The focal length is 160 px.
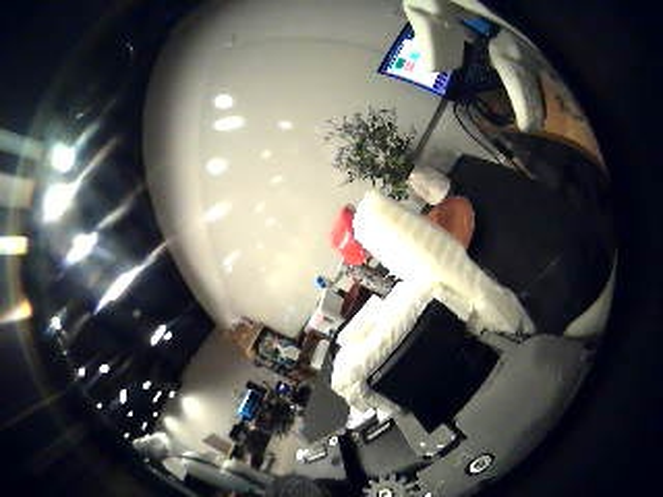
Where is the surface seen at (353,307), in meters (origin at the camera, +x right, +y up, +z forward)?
(0.096, -0.245, 0.596)

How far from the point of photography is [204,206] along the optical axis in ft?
3.785

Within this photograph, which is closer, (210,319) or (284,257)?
(284,257)

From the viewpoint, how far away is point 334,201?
0.815m

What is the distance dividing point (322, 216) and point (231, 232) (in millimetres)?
872

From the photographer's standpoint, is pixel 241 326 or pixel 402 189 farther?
pixel 241 326

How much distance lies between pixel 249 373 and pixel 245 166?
18.982 ft

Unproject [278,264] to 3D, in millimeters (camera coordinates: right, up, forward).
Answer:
(-415, -150, 1260)

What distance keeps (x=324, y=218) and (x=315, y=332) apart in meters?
1.312

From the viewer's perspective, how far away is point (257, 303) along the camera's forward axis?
6.056 feet

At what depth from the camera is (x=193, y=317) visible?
3627mm

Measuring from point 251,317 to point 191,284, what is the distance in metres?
2.352

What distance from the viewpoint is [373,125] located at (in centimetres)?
39.5

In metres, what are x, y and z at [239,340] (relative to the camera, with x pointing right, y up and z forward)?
(-1.403, -1.486, 2.013)

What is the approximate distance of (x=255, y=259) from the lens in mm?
1328

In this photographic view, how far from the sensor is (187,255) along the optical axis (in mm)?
2278

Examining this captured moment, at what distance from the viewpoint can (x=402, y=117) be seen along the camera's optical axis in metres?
0.444

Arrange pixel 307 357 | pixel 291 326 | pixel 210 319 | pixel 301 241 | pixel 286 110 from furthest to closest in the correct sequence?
1. pixel 210 319
2. pixel 291 326
3. pixel 307 357
4. pixel 301 241
5. pixel 286 110

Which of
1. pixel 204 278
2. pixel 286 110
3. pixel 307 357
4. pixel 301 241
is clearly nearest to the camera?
pixel 286 110

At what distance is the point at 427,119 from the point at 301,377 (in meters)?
2.130

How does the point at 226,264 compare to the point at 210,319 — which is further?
the point at 210,319

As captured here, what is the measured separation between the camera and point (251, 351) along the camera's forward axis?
2.020 meters

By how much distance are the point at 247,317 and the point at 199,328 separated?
12.083 feet
